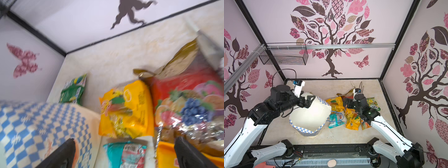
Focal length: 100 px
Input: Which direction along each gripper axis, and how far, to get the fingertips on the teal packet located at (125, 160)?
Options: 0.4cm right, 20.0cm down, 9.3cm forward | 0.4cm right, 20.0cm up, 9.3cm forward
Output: 0.4cm right, 20.0cm down, 9.3cm forward
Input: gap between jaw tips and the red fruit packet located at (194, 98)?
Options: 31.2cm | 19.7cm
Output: 19.7cm
